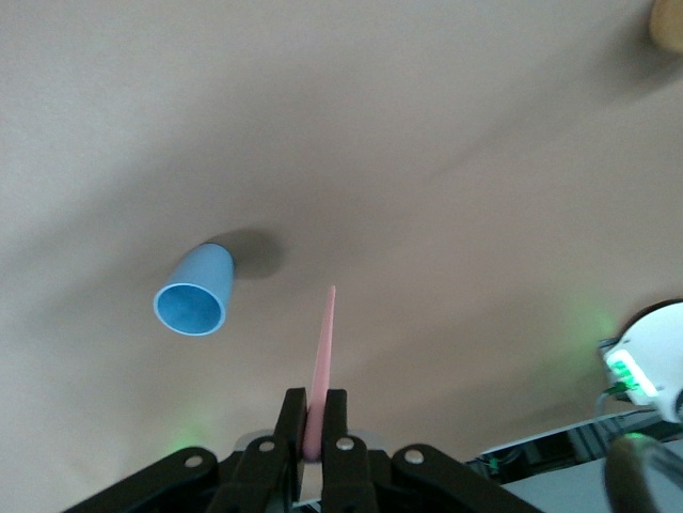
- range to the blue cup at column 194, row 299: 52.4 centimeters
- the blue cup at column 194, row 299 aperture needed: 7.3 centimeters
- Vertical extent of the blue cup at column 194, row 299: 10.6 centimeters
